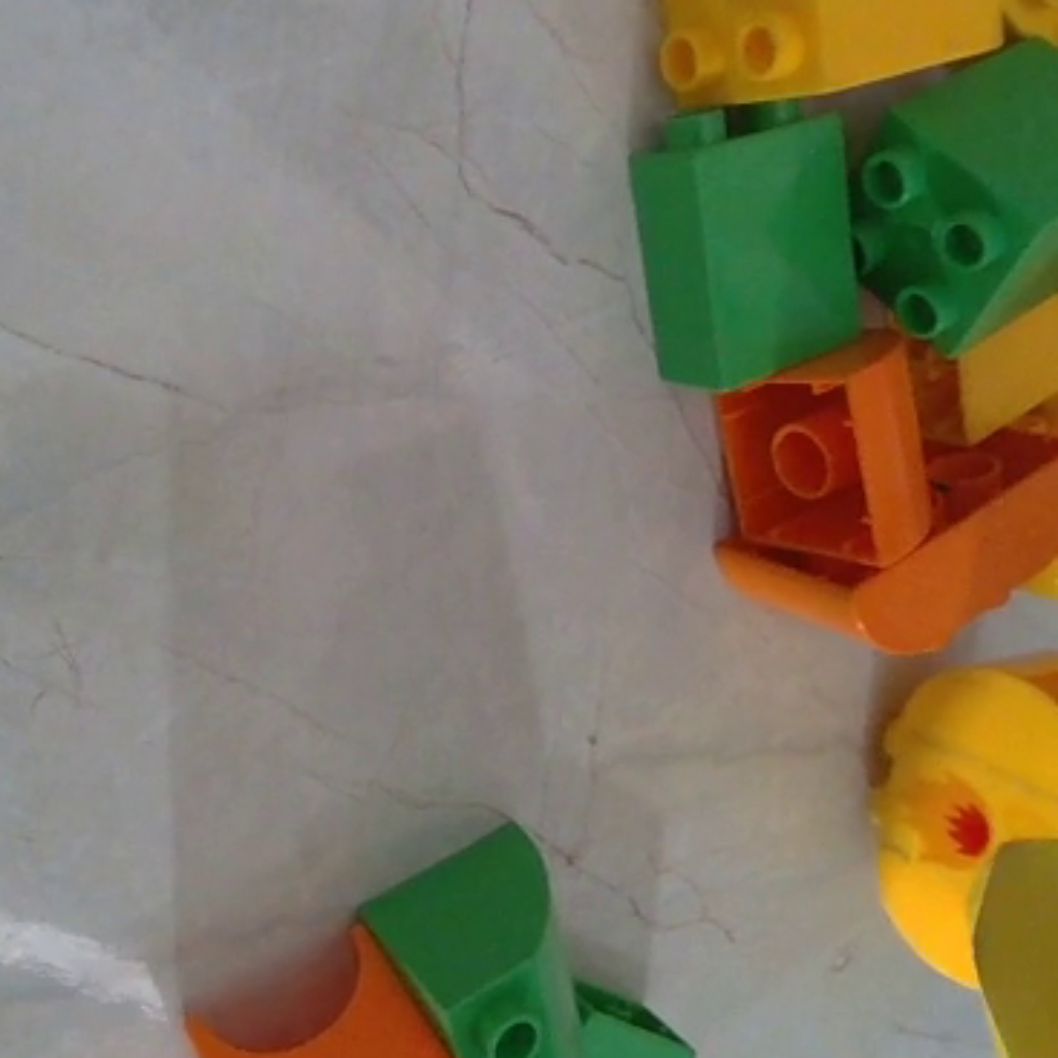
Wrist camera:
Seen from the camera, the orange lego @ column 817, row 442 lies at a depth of 7 inches.
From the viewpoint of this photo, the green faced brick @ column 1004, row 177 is 7 inches away.
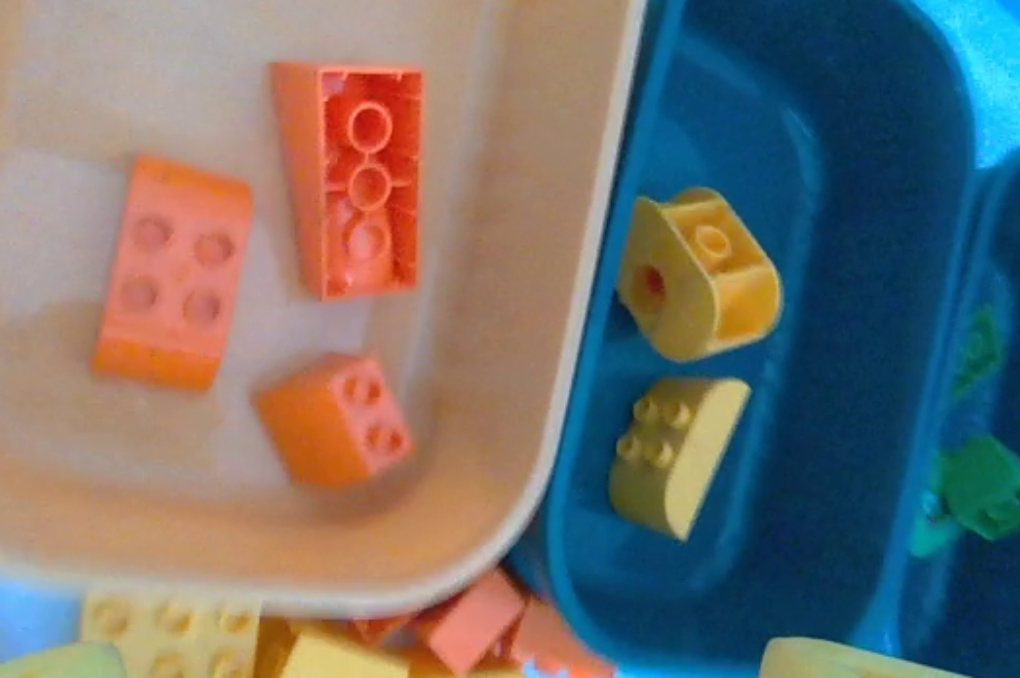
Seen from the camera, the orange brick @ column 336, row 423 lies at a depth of 8 inches.
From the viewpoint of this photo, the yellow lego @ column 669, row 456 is 11 inches away.
